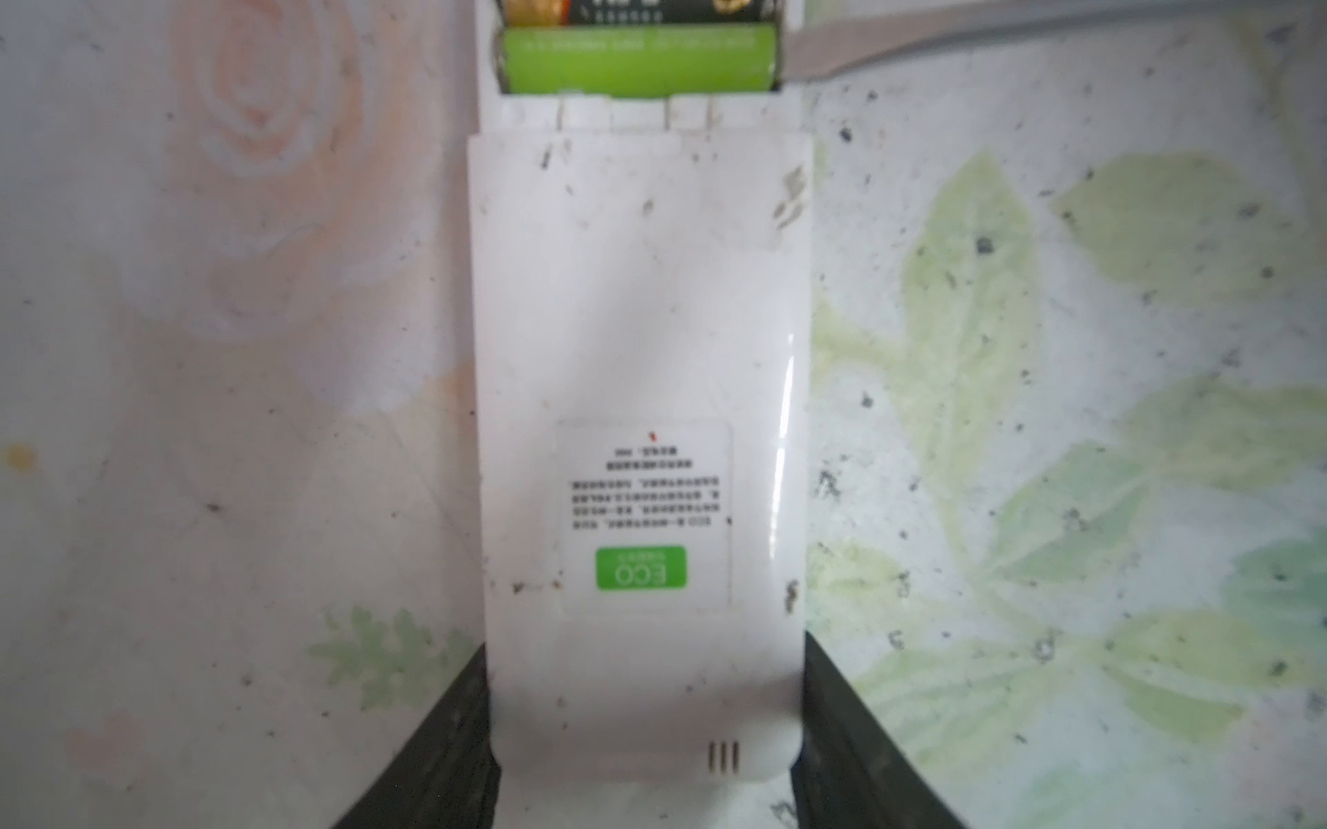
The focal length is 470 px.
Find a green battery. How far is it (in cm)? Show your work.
Pixel: (624, 61)
Endpoints: (502, 65), (777, 59)
Span in pixels = sqrt((777 - 502)**2 + (65 - 59)**2) = 275 px
Real span ~ 4.8 cm
Distance from the camera = focal length * real span / span in pixels = 470 * 4.8 / 275 = 8.2 cm
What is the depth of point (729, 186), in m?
0.08
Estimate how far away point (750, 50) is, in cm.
8.0
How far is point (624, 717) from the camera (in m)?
0.09
